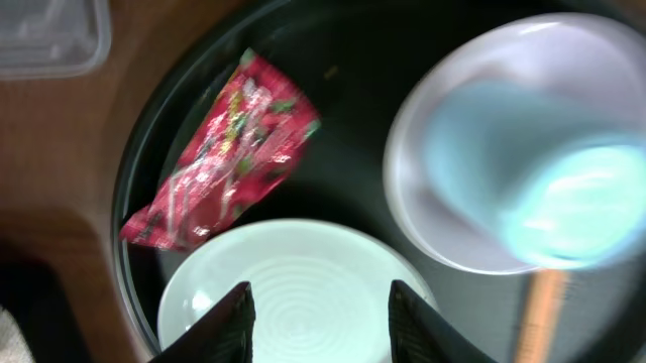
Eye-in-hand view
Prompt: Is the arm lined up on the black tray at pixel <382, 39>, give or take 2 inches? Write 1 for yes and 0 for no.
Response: 0

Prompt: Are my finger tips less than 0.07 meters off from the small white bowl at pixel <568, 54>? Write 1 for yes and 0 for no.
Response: 0

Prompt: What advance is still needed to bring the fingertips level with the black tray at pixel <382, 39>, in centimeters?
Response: About 12.3 centimeters

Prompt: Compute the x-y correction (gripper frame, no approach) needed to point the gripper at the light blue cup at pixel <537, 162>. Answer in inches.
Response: 2.8 inches to the right / 1.2 inches up

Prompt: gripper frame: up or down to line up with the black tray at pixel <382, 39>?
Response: Up

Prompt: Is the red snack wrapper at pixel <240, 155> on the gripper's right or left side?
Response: Left

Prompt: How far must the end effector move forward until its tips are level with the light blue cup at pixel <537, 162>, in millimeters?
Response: About 29 millimeters

